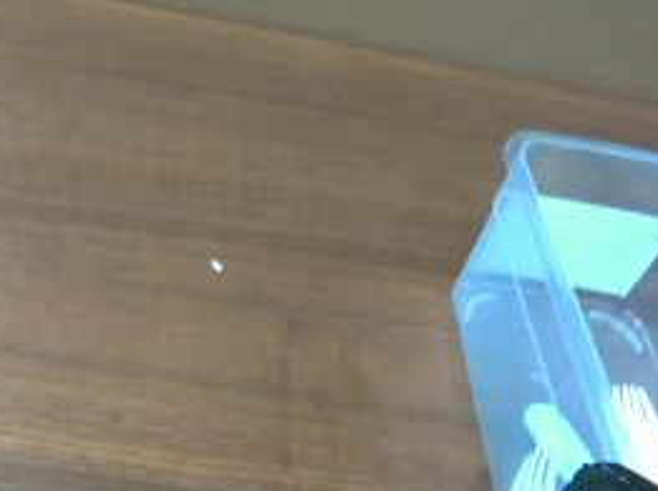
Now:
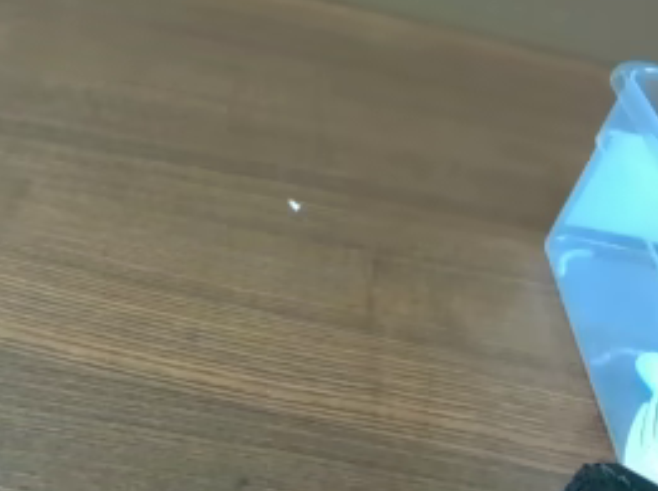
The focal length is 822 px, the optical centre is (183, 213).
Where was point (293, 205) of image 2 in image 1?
[216, 265]
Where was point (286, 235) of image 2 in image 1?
[207, 300]
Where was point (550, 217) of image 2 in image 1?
[460, 262]
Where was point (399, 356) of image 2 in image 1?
[308, 420]
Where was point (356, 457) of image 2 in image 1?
out of view
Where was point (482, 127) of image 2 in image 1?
[404, 162]
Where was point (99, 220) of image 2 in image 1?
[30, 297]
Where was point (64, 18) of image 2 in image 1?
out of view
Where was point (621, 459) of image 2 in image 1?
out of view
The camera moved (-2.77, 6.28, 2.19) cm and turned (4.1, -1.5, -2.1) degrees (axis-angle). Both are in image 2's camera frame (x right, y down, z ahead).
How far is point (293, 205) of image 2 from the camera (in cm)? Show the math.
In image 1: (216, 265)
Lens distortion: small
With the camera's turn undone = (216, 265) rotated by (-4.1, 1.5, 2.1) degrees = (235, 326)
Disparity in y = 326 - 205 = 121 px
Pixels from centre = 326 - 213 = 113 px
Depth = (focal length · move down - pixels from centre · move ahead) / disparity = (822 · 6.28 - 113 · 2.19) / 121 = (5162.16 - 247.47) / 121 = 4914.69 / 121 = 40.6 cm
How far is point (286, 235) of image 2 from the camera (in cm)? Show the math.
In image 1: (207, 300)
Lens distortion: small
With the camera's turn undone = (207, 300) rotated by (-4.1, 1.5, 2.1) degrees = (225, 361)
Disparity in y = 361 - 235 = 126 px
Pixels from centre = 361 - 213 = 148 px
Depth = (focal length · move down - pixels from centre · move ahead) / disparity = (822 · 6.28 - 148 · 2.19) / 126 = (5162.16 - 324.12) / 126 = 4838.04 / 126 = 38.4 cm
